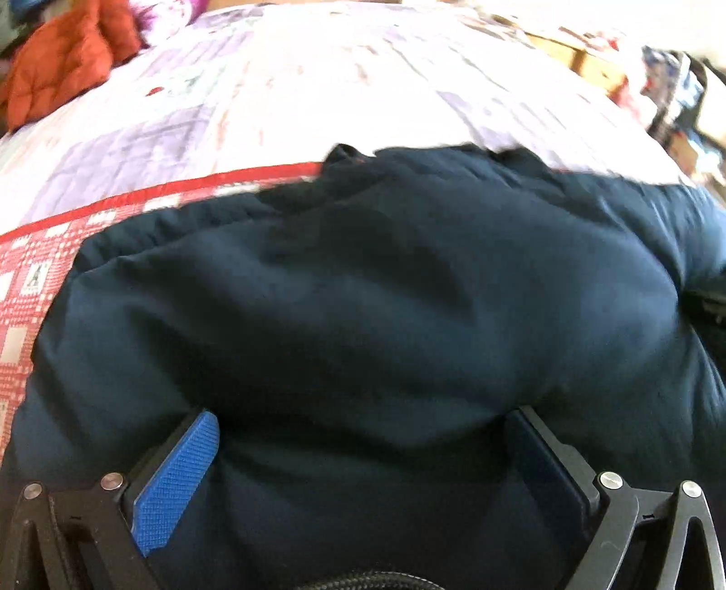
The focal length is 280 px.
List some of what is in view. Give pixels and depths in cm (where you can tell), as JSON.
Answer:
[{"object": "large dark navy garment", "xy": [386, 282], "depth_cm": 11.2}, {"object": "red band", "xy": [135, 199]}]

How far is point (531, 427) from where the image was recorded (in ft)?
0.27

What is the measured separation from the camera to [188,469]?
7.4 cm

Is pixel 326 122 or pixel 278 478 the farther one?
pixel 326 122

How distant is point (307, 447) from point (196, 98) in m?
0.46

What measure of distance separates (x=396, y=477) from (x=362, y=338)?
0.05 metres

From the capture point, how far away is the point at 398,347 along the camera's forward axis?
0.10 m

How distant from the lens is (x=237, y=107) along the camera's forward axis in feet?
0.94

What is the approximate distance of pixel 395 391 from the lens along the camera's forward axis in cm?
10.3

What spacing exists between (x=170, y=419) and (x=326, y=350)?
0.251 feet

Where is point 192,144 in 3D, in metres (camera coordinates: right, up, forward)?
(-0.180, 0.169, 0.248)

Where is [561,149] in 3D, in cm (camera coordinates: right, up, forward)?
(27.2, 20.8, 29.9)

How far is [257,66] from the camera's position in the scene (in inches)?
14.39

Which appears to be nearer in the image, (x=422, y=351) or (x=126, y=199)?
(x=422, y=351)

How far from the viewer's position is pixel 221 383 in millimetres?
107

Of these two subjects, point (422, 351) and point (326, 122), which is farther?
point (326, 122)

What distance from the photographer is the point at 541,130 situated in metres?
0.32

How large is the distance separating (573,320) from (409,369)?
0.252ft
